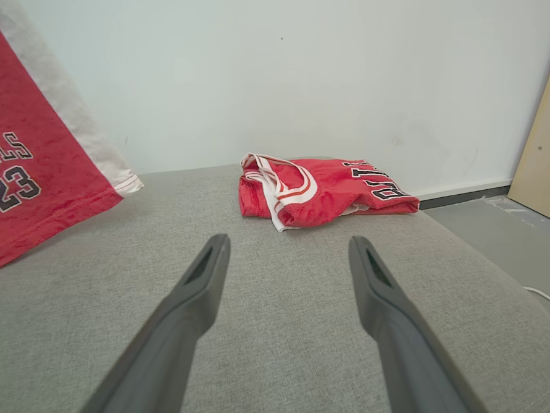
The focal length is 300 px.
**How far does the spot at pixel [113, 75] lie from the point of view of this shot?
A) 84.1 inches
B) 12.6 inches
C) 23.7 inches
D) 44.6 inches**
C

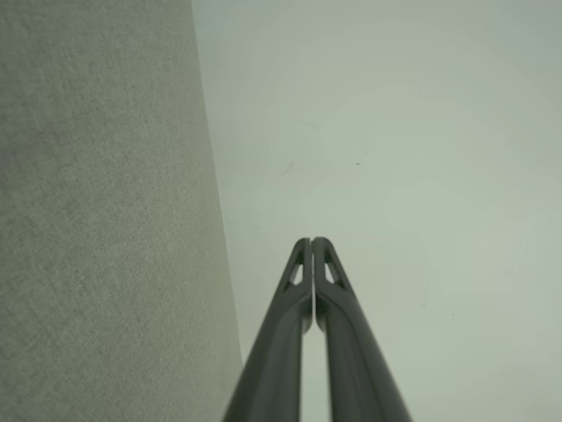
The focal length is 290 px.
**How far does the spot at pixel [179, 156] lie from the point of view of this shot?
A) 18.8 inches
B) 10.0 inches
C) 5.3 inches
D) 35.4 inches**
B

